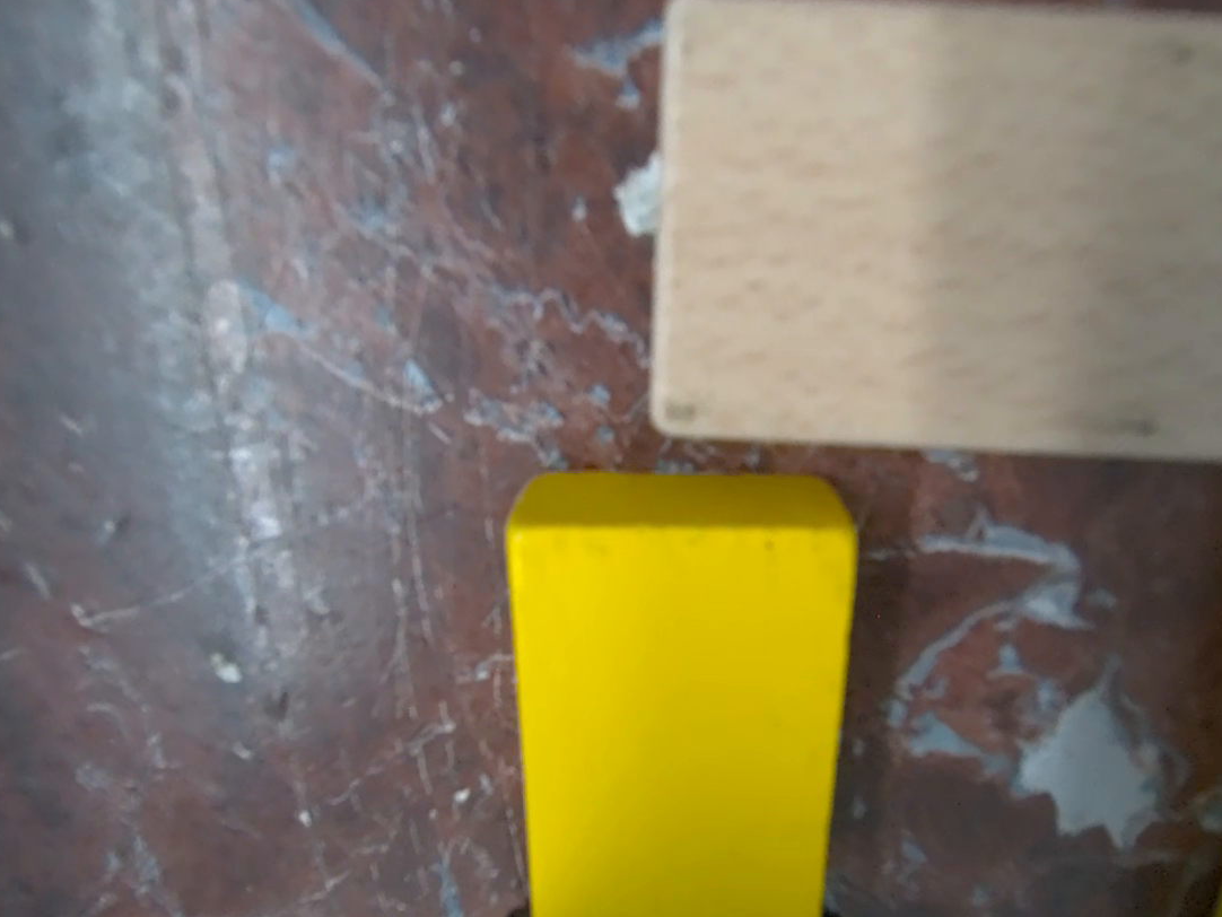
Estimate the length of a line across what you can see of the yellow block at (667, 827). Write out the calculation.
True span: about 2.8 cm
Edge pixels: (527, 827), (827, 827)
Span in the image = 827 - 527 = 300 px
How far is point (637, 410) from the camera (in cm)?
7.5
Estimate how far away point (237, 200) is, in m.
0.069
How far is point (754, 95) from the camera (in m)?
0.052
